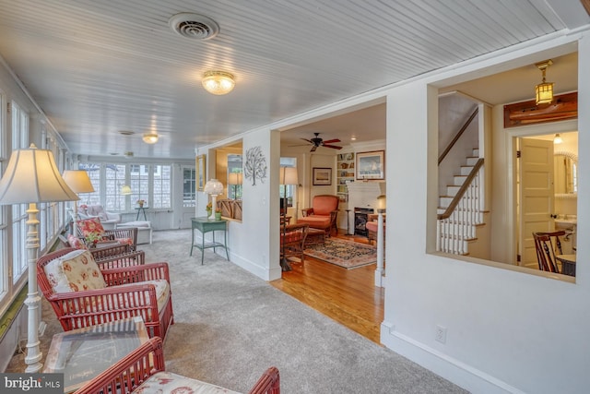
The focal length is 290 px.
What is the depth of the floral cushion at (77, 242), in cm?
314.5
